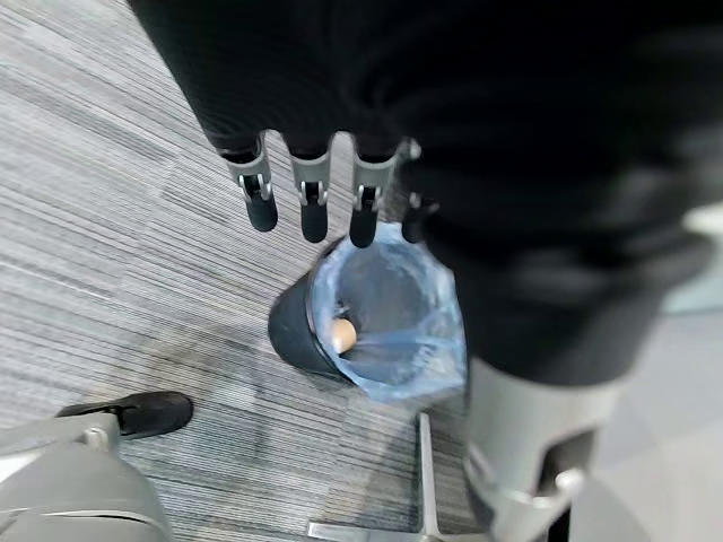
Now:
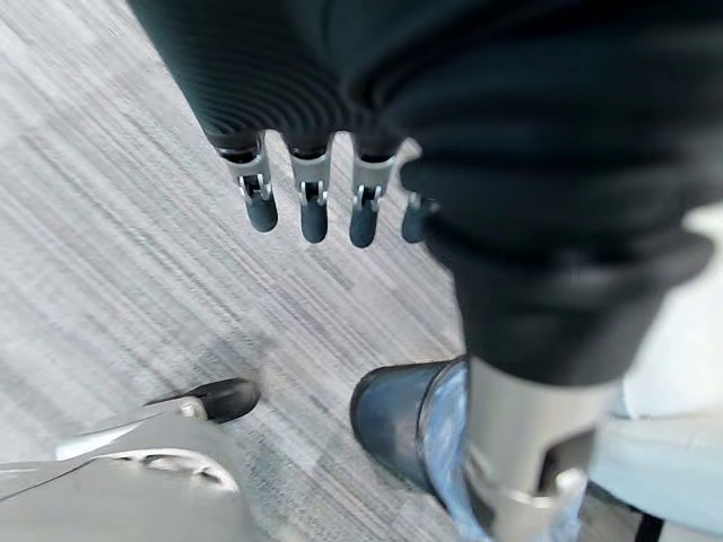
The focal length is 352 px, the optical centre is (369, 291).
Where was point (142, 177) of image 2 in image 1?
out of view
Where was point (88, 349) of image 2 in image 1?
out of view
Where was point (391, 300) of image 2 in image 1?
hidden
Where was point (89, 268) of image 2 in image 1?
out of view
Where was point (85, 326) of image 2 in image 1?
out of view
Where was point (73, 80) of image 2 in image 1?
out of view
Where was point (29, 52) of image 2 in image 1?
out of view
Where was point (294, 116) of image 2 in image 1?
on the gripper
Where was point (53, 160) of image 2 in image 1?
out of view
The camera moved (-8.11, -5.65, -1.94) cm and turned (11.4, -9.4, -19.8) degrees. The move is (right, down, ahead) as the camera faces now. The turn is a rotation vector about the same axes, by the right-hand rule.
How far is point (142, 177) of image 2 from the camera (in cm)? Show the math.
Match in image 1: out of view, so can't triangulate
Depth ≈ 56.0 cm
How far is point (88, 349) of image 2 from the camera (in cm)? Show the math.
Match in image 1: out of view, so can't triangulate
Depth ≈ 50.7 cm
